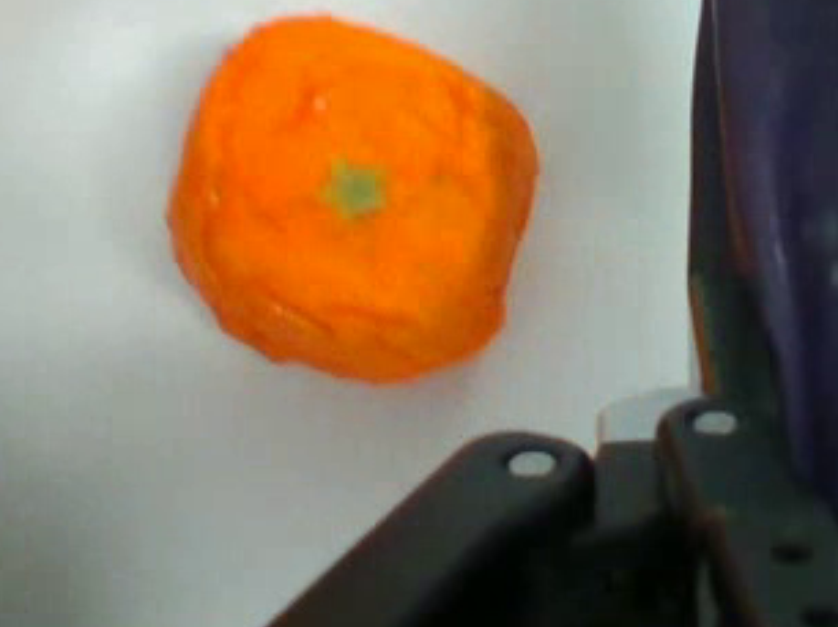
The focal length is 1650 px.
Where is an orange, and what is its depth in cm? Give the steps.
Pixel: (351, 234)
Endpoints: (182, 158), (522, 245)
Span in the image = sqrt((522 - 182)**2 + (245 - 158)**2) = 351 px
Real span ~ 5.6 cm
Depth = focal length * real span / span in the image = 1650 * 5.6 / 351 = 26.3 cm
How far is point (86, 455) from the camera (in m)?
0.288
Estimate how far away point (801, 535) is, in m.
0.123
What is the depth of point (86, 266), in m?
0.293
